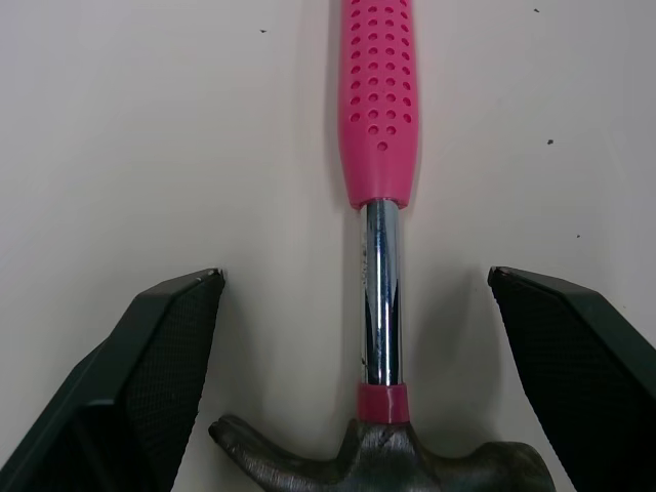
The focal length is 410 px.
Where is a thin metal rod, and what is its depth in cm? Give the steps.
Location: (381, 261)
Opposite edges: (379, 200), (382, 384)
Apparent size = √((382 - 379)² + (384 - 200)²) = 184 px
True size ≈ 4.3 cm
Distance = focal length × true size / apparent size = 410 × 4.3 / 184 = 9.6 cm
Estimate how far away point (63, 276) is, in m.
0.103
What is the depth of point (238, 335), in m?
0.100
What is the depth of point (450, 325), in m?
0.103
